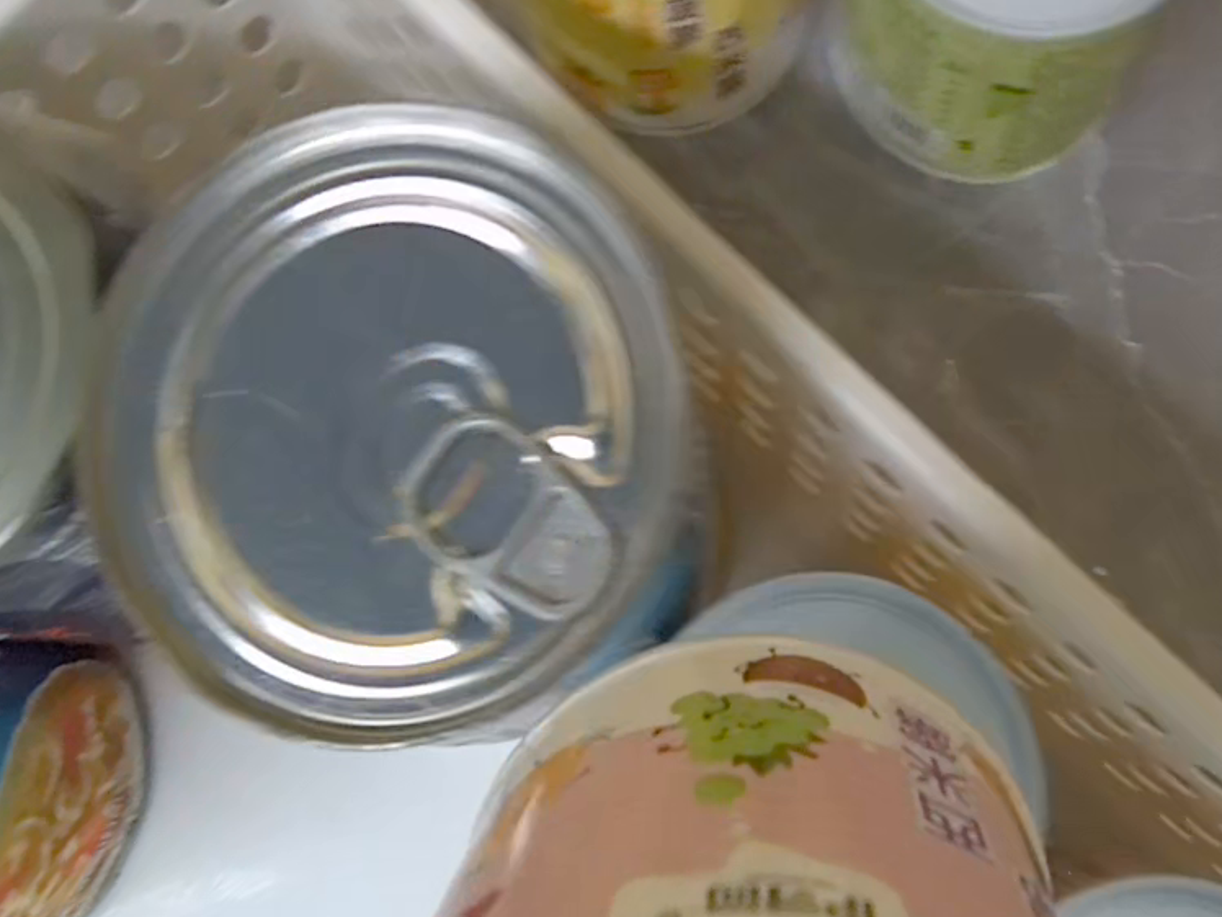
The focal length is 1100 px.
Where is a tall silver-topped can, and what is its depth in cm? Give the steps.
Pixel: (392, 465)
Opposite edges: (323, 115), (441, 737)
Apparent span = sqrt((441 - 323)^2 + (737 - 115)^2) = 633 px
Actual span ≈ 8.6 cm
Depth = focal length * actual span / apparent span = 1100 * 8.6 / 633 = 14.9 cm
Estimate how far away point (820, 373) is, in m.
0.18
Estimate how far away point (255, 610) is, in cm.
15.4
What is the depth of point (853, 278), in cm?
27.5
